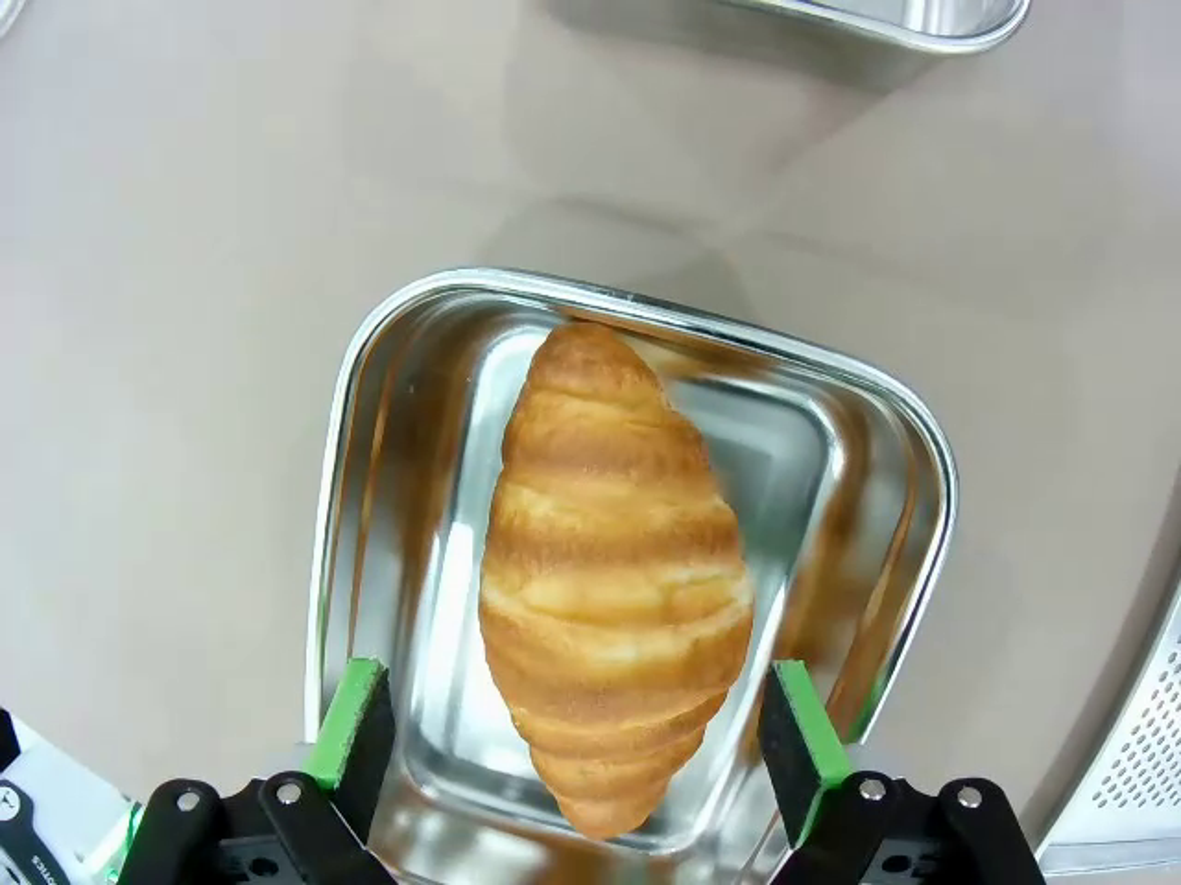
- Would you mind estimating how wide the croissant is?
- I'd put it at 0.064 meters.
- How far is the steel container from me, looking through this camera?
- Estimated at 0.138 meters.
